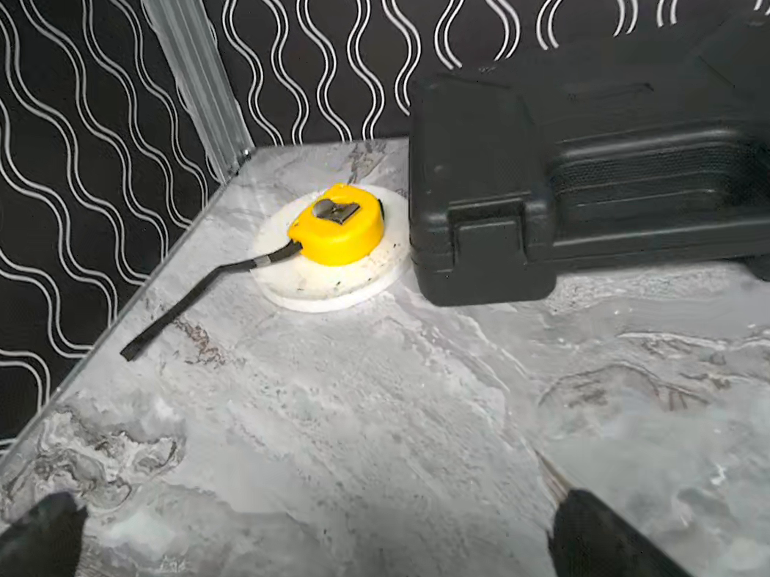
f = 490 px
From the hand's current position, the white disc is to the left.
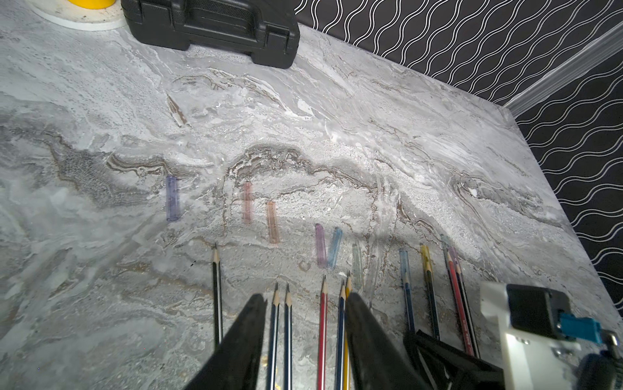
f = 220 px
From the hand's current position, the red pencil at (323, 291) is to the right.
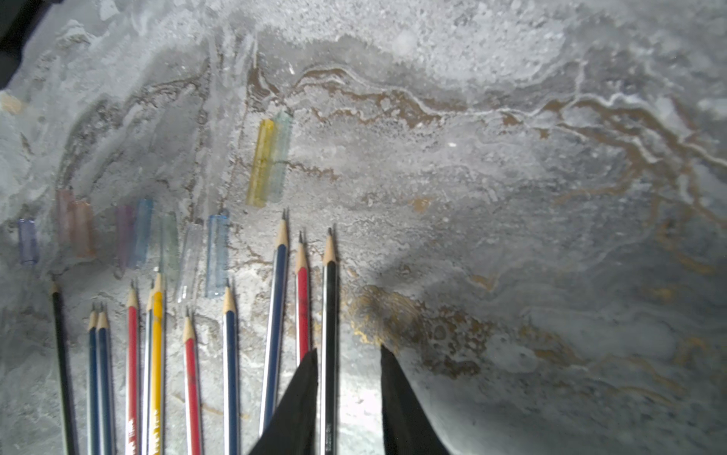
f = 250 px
From the hand's current position, the red pencil at (301, 266) is to the left.
